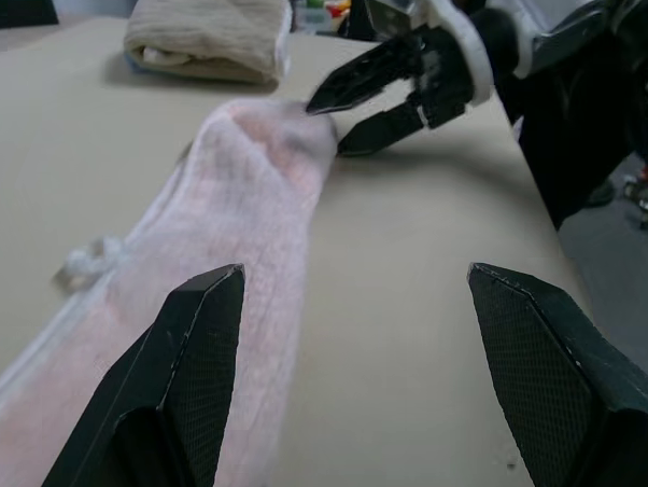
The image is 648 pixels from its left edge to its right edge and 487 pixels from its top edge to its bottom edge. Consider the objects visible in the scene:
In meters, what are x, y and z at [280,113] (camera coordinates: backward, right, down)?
(-0.319, -0.033, -0.098)

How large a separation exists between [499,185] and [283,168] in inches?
6.30

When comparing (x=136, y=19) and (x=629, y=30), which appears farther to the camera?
(x=136, y=19)

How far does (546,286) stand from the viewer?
3.16 inches

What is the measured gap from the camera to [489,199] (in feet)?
0.98

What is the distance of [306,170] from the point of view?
28.7 centimetres

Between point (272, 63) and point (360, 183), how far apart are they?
0.20m

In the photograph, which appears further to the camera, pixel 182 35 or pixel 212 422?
pixel 182 35

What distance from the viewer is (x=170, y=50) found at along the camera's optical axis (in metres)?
0.41

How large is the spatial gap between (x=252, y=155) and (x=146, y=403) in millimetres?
232

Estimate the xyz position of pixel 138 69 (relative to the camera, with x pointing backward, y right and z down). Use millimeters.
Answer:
(-458, -203, -191)

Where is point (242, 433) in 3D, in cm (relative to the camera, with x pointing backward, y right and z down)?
(-15.0, -2.9, 6.7)

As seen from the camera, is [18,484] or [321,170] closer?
[18,484]

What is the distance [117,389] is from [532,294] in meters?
0.07

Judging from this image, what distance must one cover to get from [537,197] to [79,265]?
29.7cm

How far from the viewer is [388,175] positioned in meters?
0.31

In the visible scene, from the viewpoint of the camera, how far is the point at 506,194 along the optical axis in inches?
12.04

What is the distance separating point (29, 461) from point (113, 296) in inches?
2.91

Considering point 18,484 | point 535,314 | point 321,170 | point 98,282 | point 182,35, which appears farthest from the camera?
point 182,35

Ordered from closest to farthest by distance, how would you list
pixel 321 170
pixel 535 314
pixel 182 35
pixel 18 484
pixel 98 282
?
1. pixel 535 314
2. pixel 18 484
3. pixel 98 282
4. pixel 321 170
5. pixel 182 35

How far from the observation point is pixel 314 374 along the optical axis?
0.566 ft

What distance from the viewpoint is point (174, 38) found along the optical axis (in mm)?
407

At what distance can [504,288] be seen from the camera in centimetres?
8.6
